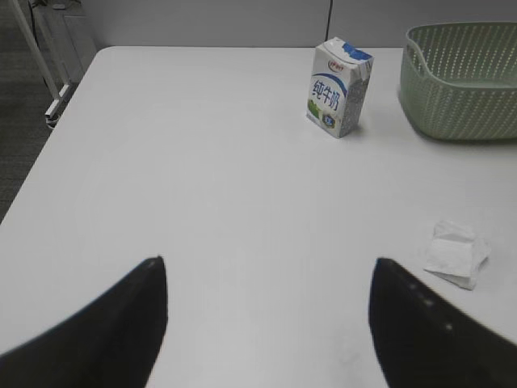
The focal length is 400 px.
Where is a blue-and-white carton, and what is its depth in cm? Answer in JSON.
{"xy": [338, 86], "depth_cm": 47.6}
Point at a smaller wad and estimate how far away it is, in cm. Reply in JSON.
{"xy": [457, 255], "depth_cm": 38.4}
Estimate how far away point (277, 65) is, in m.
0.641
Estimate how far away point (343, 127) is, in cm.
50.9
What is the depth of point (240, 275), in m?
0.387
